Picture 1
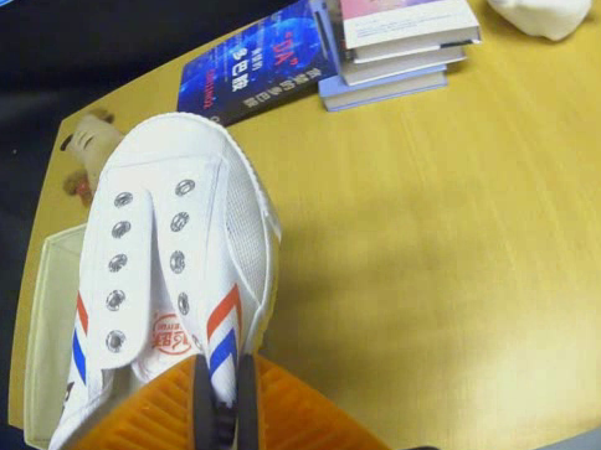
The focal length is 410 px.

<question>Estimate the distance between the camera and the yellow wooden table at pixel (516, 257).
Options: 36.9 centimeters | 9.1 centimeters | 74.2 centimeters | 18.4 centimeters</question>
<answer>36.9 centimeters</answer>
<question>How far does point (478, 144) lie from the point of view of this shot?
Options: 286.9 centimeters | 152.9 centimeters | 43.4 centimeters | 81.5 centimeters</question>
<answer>43.4 centimeters</answer>
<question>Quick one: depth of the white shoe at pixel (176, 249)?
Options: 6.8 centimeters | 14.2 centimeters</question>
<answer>14.2 centimeters</answer>
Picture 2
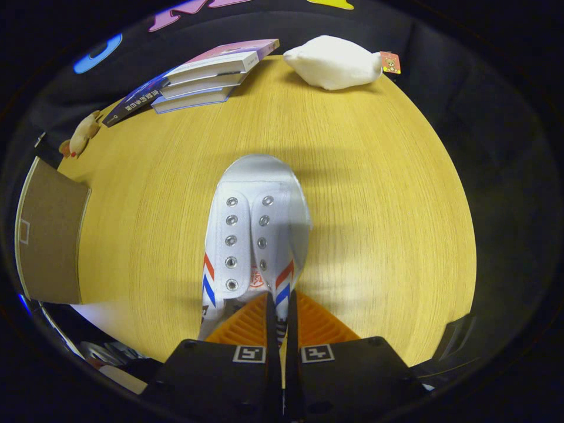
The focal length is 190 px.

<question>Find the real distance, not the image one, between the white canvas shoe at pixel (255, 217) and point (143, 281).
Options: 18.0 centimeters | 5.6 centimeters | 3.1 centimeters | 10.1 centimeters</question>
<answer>18.0 centimeters</answer>
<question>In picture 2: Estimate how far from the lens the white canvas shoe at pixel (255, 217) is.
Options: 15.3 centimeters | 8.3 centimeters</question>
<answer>15.3 centimeters</answer>
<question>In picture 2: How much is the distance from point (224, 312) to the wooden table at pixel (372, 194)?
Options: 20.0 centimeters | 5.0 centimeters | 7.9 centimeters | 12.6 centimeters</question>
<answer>20.0 centimeters</answer>
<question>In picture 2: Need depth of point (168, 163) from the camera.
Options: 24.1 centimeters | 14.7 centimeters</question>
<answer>24.1 centimeters</answer>
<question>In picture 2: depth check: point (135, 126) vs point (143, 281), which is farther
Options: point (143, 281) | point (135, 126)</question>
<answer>point (135, 126)</answer>
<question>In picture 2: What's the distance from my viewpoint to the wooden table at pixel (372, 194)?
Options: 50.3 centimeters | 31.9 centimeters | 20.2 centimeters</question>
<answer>20.2 centimeters</answer>
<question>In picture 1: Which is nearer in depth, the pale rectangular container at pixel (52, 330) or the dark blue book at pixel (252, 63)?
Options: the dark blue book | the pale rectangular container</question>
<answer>the pale rectangular container</answer>
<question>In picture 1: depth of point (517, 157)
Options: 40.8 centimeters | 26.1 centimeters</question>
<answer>40.8 centimeters</answer>
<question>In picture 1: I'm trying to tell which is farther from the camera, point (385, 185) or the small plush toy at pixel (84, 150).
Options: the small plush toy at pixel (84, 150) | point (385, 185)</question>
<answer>the small plush toy at pixel (84, 150)</answer>
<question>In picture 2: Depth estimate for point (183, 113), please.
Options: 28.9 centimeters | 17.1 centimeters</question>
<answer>28.9 centimeters</answer>
